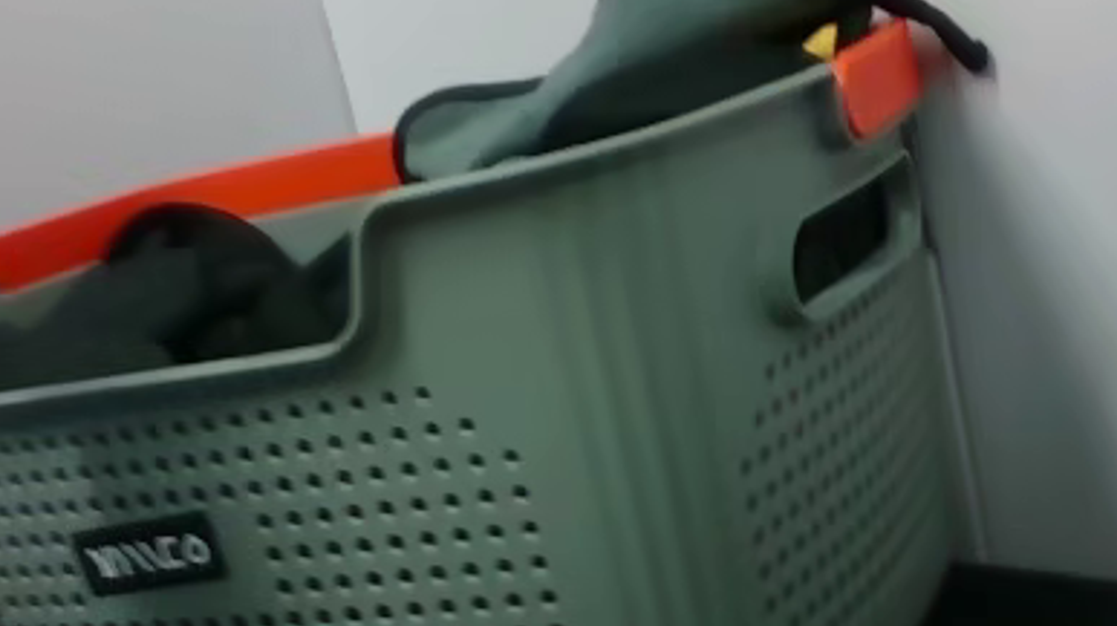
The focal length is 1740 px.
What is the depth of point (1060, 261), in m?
0.56
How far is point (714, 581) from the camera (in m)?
0.46
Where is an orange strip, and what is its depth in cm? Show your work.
Position in the image: (881, 76)
Opposite edges: (868, 35), (892, 125)
Size in the image = sqrt((892 - 868)^2 + (125 - 35)^2) = 93 px
Actual size ≈ 2.7 cm
Distance = focal length * actual size / size in the image = 1740 * 2.7 / 93 = 50.5 cm
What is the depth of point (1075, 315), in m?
0.56
